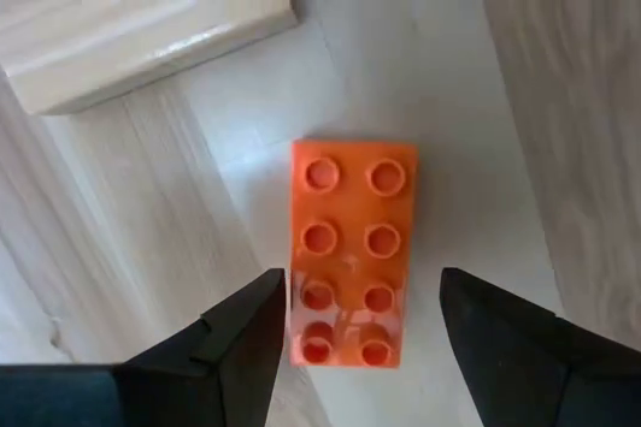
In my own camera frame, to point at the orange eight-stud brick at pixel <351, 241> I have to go up.
